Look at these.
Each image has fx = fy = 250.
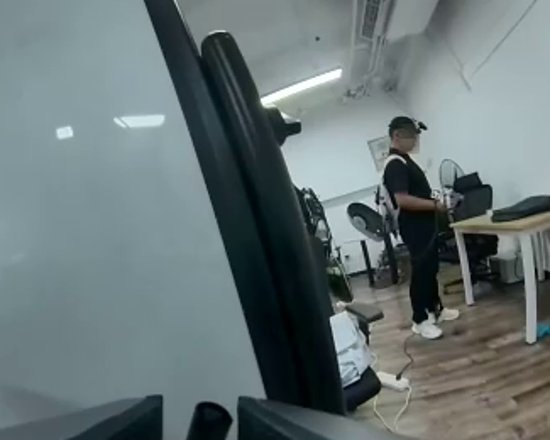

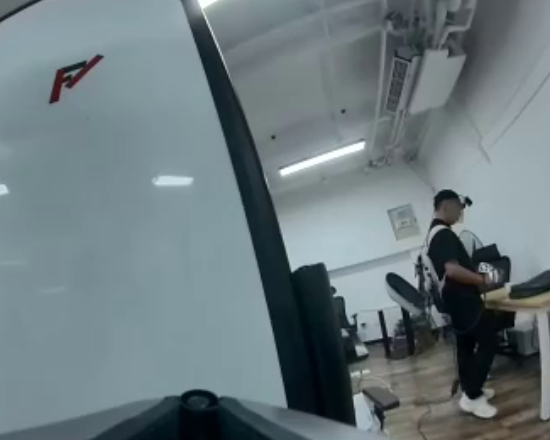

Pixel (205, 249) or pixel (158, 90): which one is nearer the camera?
Pixel (205, 249).

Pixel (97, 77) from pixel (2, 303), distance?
24 centimetres.

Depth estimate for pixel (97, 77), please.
21 centimetres.

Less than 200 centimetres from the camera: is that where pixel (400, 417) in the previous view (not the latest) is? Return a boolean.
True

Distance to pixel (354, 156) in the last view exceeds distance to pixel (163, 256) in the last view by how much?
474 centimetres.

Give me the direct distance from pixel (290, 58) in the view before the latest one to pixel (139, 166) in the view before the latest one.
443 centimetres.

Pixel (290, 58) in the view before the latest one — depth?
381 centimetres.

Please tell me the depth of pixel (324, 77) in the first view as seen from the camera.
370 centimetres.

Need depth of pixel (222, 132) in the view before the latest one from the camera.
13 centimetres.

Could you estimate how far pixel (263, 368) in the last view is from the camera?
15 centimetres.

